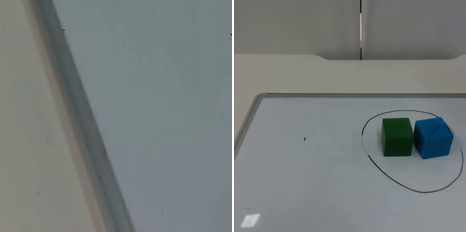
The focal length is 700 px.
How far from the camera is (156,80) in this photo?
1.614ft

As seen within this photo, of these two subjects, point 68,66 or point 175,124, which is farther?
point 68,66

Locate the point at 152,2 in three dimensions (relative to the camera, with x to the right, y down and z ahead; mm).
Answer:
(29, -89, 542)

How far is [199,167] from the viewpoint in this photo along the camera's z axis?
0.444m

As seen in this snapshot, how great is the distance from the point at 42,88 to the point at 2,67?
0.037 metres

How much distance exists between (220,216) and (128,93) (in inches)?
4.47

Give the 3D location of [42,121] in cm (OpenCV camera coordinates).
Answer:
(-5.0, 0.3, 47.8)

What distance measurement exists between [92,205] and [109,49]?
0.132m

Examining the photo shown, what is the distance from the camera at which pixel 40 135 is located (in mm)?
469

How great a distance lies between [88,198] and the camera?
0.437 metres

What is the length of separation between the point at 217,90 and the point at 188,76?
2.4cm

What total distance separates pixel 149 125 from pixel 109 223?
3.04 inches

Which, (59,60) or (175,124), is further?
(59,60)

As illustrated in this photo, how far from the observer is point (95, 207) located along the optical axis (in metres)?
0.432

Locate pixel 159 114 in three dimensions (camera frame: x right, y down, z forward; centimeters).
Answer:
(3.0, -0.1, 47.3)

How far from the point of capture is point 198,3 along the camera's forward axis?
53.9 centimetres

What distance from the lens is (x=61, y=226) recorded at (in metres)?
0.426

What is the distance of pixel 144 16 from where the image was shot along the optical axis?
533mm

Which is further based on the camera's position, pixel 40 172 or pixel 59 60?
pixel 59 60

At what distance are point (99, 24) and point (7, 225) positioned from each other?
17.8cm

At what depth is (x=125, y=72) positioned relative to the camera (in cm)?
49.9
